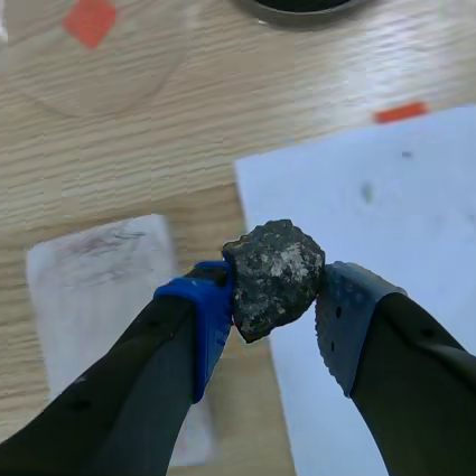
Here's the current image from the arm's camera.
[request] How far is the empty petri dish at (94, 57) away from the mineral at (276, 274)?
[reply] They're about 14.1 cm apart.
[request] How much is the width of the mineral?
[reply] My estimate is 2.8 cm.
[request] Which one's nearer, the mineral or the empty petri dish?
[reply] The mineral is the nearer one.
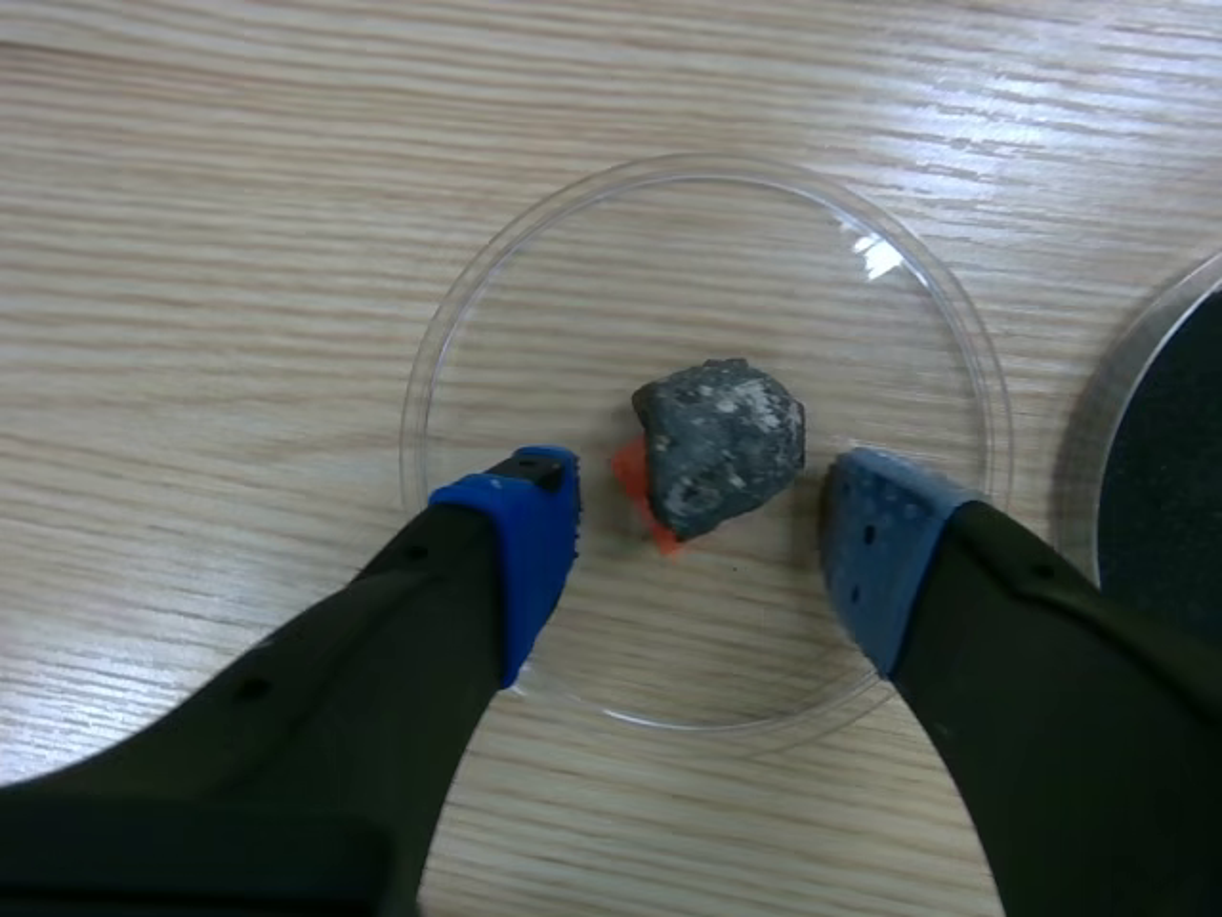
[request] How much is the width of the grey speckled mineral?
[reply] My estimate is 2.1 cm.
